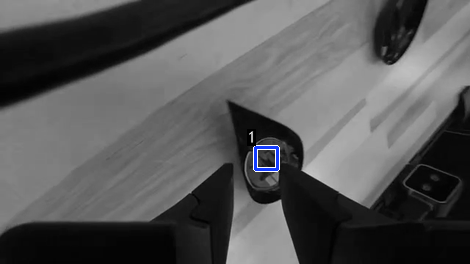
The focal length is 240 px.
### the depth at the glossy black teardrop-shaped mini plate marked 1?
15.5 centimetres.

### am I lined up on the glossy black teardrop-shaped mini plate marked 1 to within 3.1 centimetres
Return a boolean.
True

